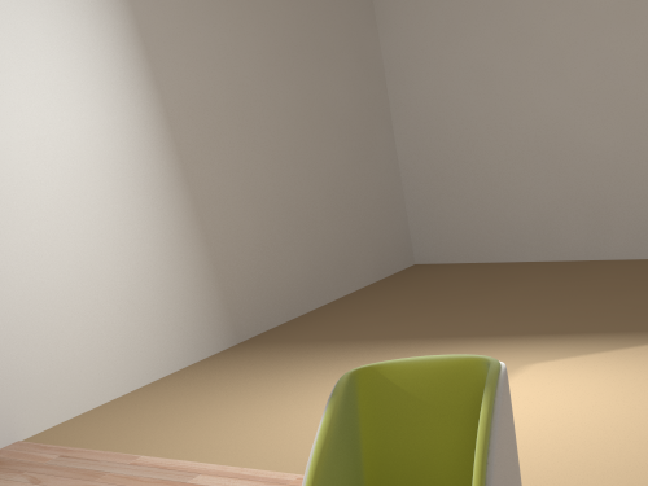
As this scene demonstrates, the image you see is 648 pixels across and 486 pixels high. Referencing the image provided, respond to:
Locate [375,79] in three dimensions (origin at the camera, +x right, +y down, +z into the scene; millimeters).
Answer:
(335, -1066, 7464)

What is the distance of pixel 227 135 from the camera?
20.9 feet

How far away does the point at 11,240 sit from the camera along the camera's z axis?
5295 mm

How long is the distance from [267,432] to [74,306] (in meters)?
1.28

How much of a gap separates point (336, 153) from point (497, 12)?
1.33 metres

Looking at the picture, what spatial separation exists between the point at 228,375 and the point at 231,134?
4.48ft

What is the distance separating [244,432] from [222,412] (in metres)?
0.35

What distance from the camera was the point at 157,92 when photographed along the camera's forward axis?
19.6 feet

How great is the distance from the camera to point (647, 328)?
534 cm

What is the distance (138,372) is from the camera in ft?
19.3

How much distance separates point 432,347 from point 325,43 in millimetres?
2292

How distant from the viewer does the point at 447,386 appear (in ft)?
7.92

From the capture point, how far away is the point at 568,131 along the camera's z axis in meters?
6.83

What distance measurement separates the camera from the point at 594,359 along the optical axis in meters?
5.03

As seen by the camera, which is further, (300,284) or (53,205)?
(300,284)

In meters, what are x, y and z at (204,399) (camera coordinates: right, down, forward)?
(-0.55, 0.70, 5.48)

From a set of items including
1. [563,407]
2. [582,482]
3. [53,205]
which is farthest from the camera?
[53,205]

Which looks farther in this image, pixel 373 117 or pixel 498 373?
pixel 373 117

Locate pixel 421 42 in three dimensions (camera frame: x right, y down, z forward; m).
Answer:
(0.63, -1.29, 7.31)

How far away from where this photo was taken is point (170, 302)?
6047 mm

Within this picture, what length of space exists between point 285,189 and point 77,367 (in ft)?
5.68

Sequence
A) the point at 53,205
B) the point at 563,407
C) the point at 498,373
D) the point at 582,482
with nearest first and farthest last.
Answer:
the point at 498,373 → the point at 582,482 → the point at 563,407 → the point at 53,205
